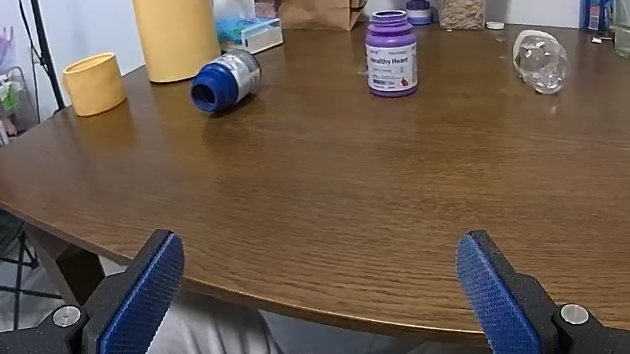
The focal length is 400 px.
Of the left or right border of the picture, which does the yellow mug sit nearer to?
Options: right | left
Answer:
left
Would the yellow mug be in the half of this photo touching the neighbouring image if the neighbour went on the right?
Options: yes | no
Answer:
no
